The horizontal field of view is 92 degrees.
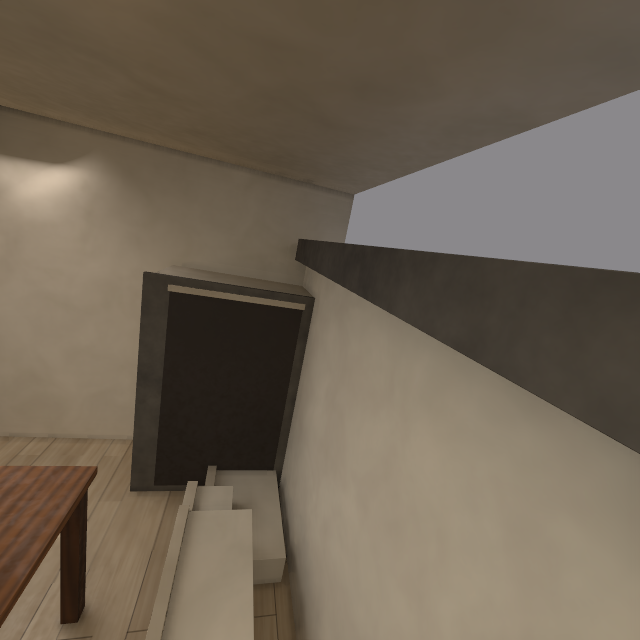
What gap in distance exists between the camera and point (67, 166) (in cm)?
205.2

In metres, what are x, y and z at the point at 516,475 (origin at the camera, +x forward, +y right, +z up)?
(0.522, 0.333, -0.264)

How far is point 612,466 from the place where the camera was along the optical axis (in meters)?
0.397

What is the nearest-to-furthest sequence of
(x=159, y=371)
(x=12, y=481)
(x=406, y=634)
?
(x=406, y=634) → (x=12, y=481) → (x=159, y=371)

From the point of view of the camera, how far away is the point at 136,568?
5.569ft

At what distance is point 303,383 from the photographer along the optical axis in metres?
2.086

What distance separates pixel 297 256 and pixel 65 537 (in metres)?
2.002

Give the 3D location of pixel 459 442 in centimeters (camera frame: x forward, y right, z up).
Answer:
(65.6, 29.7, -26.1)

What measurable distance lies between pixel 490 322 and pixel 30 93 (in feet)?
7.664

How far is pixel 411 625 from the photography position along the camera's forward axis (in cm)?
72.7

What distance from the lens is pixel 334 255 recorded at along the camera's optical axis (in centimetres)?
140.2

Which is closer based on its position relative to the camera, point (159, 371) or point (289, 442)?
point (159, 371)

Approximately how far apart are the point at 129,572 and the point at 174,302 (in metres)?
1.501

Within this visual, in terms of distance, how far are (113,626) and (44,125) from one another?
112.12 inches

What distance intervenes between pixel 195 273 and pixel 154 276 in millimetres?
329

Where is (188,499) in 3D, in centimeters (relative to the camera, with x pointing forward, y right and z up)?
(178.8, -76.4, -104.2)

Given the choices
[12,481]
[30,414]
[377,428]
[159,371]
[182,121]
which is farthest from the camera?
[30,414]

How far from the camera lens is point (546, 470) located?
0.476 metres

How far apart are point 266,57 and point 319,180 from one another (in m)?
1.444

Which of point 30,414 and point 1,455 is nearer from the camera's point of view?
point 1,455

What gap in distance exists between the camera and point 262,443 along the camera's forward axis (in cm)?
228.0

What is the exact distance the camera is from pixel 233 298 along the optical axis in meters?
1.950

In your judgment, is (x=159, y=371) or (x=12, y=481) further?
(x=159, y=371)
